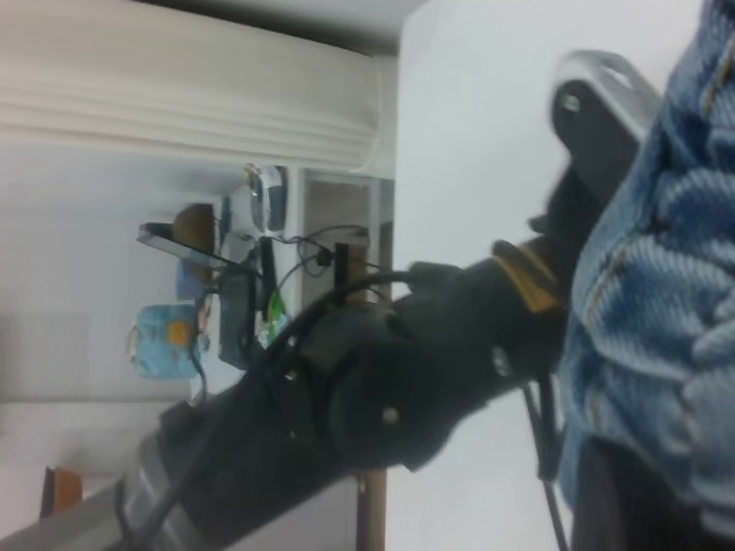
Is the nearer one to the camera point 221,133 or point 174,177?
point 221,133

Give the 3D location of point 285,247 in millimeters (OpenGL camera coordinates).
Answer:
(-176, 61, -1789)

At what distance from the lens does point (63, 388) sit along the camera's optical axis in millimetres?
3051

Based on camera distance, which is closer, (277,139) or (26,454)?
(277,139)

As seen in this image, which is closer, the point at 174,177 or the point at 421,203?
the point at 421,203

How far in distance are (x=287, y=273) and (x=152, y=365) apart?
1.158m

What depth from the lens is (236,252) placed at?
2.248 metres

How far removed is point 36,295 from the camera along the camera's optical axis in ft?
9.747

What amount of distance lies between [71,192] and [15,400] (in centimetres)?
87.9

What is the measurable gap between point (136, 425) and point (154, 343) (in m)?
0.575

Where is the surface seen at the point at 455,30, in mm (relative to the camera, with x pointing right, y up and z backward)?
(82, 229, -784)

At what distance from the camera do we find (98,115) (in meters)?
0.908

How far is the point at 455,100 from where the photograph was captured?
2.545 ft

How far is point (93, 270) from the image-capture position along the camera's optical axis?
9.896ft

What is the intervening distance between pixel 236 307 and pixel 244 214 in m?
0.243

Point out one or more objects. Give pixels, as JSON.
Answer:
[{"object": "ruffled waistband", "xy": [702, 210]}]

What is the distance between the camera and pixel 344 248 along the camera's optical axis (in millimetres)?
1850

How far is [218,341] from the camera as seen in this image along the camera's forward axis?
240.8 centimetres
